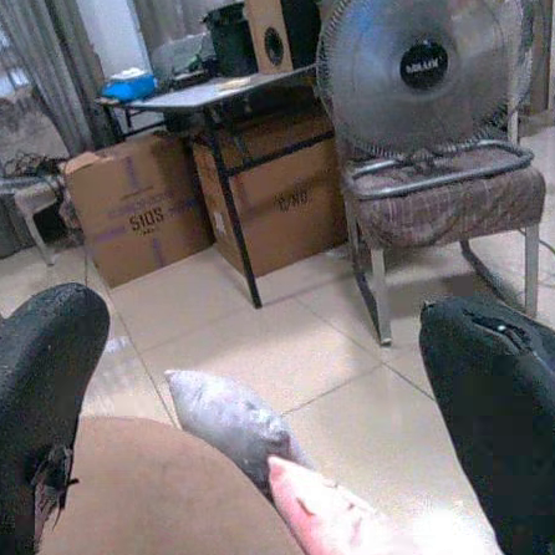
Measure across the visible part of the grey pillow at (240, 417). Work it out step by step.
Actual span ~ 10.1 cm
Edges: (216, 447), (257, 396)
Span in pixels = sqrt((257 - 216)**2 + (447 - 396)**2) = 65 px
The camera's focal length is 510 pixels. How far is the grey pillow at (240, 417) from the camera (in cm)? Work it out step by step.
Distance = focal length * actual span / span in pixels = 510 * 10.1 / 65 = 79.2 cm
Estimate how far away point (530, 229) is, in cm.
114.6
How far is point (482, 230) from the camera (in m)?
1.139
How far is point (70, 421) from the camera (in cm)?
8.0
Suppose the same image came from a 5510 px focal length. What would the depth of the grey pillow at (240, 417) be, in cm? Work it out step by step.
Distance = focal length * actual span / span in pixels = 5510 * 10.1 / 65 = 856.2 cm
